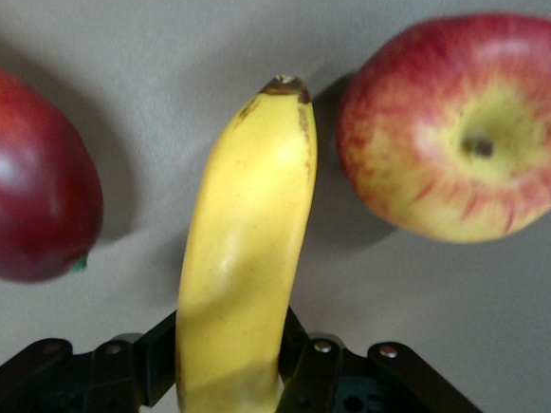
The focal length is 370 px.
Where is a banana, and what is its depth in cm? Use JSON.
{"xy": [247, 271], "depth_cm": 10.8}
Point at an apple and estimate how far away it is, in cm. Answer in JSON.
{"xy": [453, 128], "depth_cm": 10.0}
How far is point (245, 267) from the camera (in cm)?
10.8
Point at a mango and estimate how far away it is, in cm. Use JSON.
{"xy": [19, 185], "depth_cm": 12.1}
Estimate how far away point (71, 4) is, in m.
0.15
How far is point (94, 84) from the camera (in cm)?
16.1
